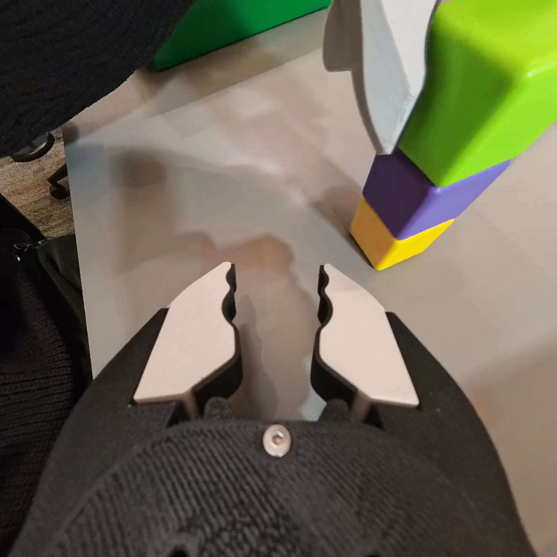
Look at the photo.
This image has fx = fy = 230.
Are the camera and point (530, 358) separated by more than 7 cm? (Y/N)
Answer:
Y
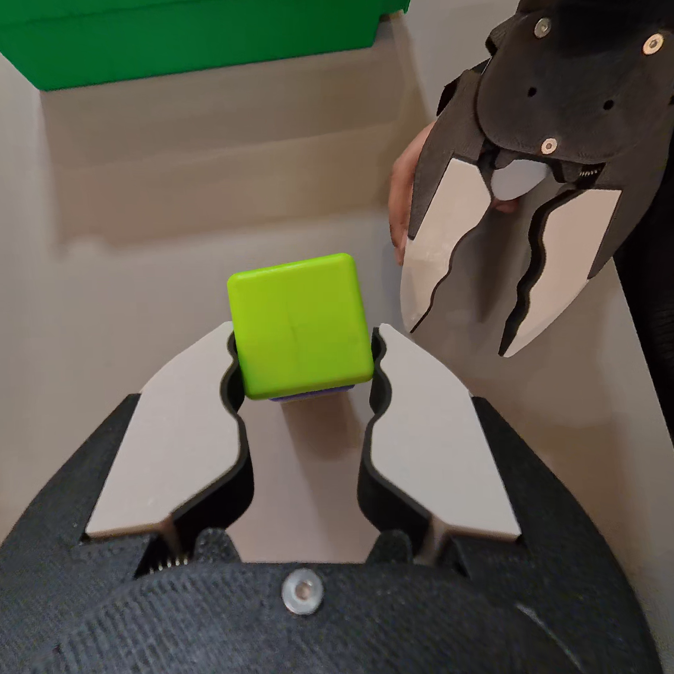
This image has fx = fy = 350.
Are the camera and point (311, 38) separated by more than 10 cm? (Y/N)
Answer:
Y
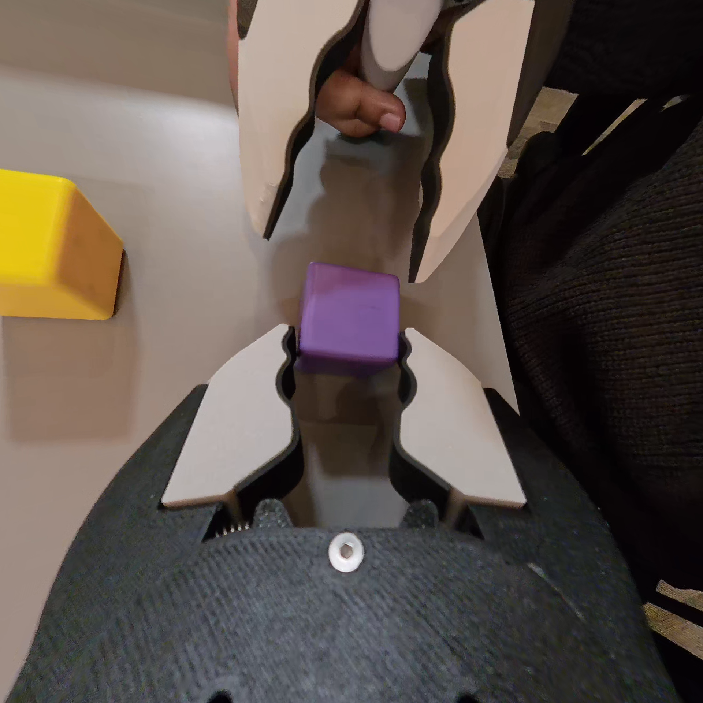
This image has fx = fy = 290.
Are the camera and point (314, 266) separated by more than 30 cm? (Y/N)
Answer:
N
